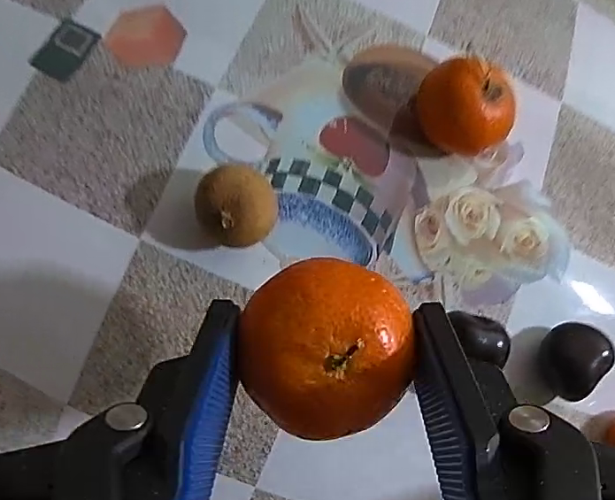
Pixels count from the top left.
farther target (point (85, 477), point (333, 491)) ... point (333, 491)
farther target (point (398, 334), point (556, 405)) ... point (556, 405)
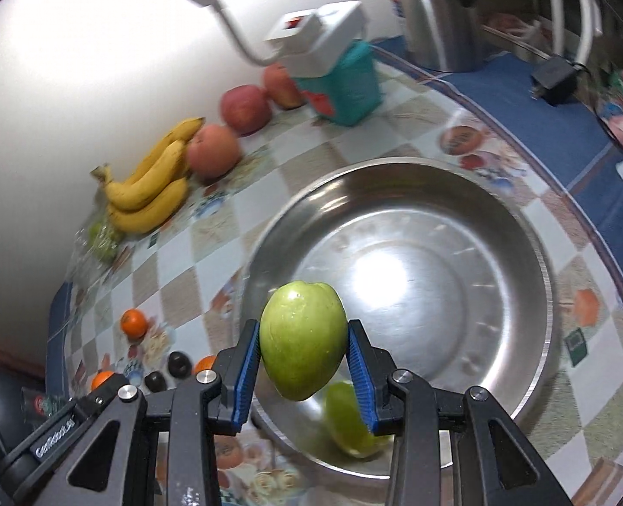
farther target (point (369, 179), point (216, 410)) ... point (369, 179)
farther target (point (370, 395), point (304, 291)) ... point (304, 291)
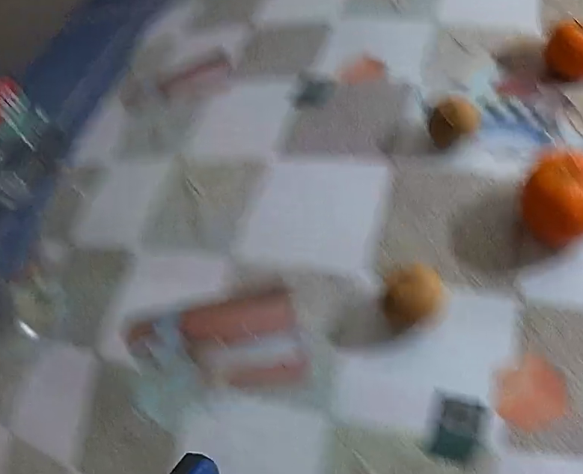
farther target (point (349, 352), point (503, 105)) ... point (503, 105)
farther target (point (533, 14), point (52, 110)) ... point (52, 110)
